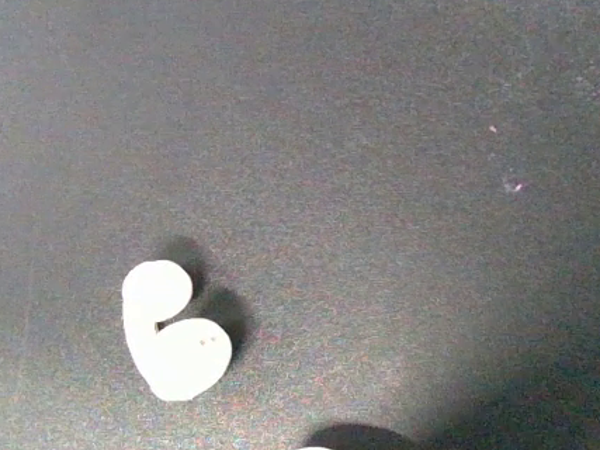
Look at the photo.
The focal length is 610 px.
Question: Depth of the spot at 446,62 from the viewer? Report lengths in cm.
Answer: 10.0 cm

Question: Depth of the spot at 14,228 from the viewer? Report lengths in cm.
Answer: 15.2 cm

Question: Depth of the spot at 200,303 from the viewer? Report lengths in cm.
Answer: 12.6 cm

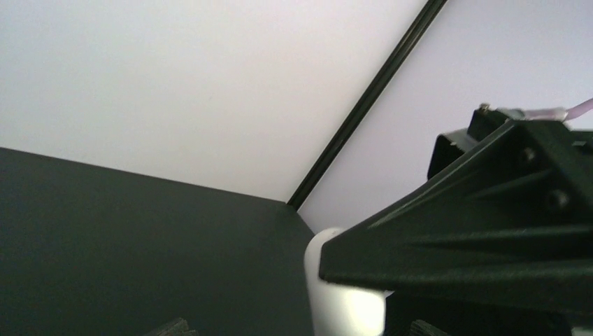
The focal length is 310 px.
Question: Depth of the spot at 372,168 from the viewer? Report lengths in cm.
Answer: 79.6 cm

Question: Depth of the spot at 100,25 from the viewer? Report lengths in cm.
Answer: 44.6 cm

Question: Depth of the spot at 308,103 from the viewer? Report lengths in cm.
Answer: 74.5 cm

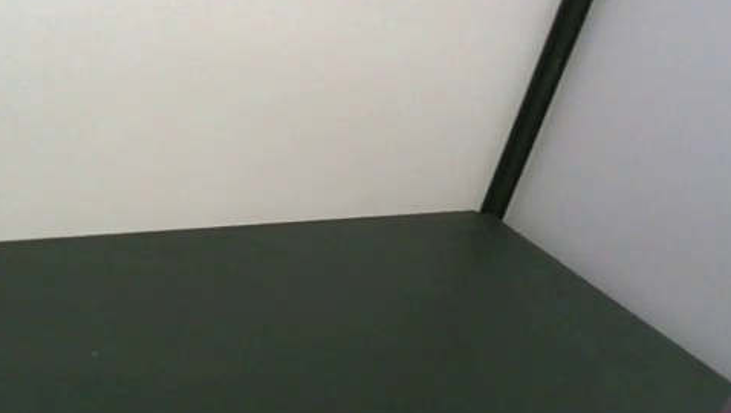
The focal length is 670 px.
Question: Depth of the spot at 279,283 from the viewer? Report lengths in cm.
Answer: 69.9 cm

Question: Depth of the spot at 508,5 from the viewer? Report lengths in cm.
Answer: 90.7 cm

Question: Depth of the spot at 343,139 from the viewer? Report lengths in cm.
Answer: 85.9 cm

